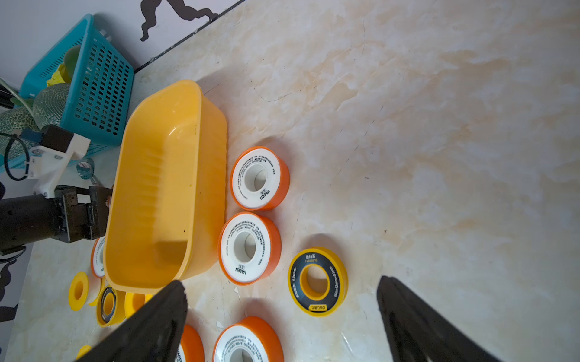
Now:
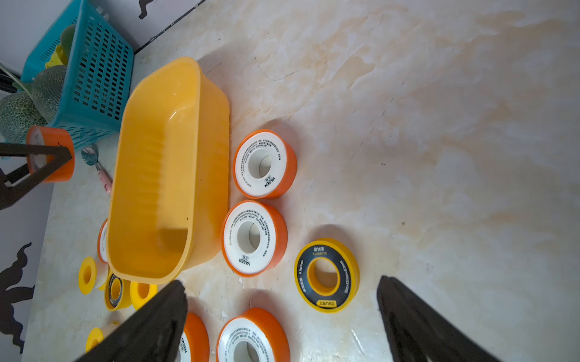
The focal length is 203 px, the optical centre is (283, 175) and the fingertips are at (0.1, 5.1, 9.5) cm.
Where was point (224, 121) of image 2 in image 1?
[222, 138]
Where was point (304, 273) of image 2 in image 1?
[297, 280]
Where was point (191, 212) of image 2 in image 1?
[191, 223]
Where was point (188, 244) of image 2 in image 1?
[188, 252]
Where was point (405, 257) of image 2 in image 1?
[388, 262]
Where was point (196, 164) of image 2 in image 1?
[196, 178]
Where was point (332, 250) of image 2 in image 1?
[322, 257]
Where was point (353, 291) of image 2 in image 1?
[342, 295]
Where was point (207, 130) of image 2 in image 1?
[207, 147]
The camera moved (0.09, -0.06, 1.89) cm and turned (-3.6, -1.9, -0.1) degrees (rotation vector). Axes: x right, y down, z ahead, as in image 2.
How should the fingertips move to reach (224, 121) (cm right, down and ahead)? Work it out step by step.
Same point in image 1: (222, 138)
Lens distortion: small
Without the rotation = (222, 138) rotated by (3.6, 1.9, 0.1) degrees = (229, 125)
Shift in x = 229 − 224 = 5 px, too small to triangulate
Depth ≈ 27.1 cm
Right of the camera ≈ -7.9 cm
Down from the camera ≈ -6.7 cm
Offset = (right, down, depth) − fingertips = (-7.9, -6.7, 27.1) − (0.1, 5.1, 9.5) = (-8.0, -11.8, 17.6) cm
Between the fingers? no
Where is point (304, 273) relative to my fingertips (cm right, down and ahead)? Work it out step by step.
Same point in image 1: (297, 280)
Lens distortion: small
Without the rotation = (297, 280) rotated by (3.6, 1.9, 0.1) degrees = (303, 265)
Shift in y = 265 − 273 = -8 px, too small to triangulate
Depth ≈ 18.6 cm
Right of the camera ≈ 1.9 cm
Down from the camera ≈ 8.4 cm
Offset = (right, down, depth) − fingertips = (1.9, 8.4, 18.6) − (0.1, 5.1, 9.5) = (1.8, 3.3, 9.1) cm
Between the fingers? no
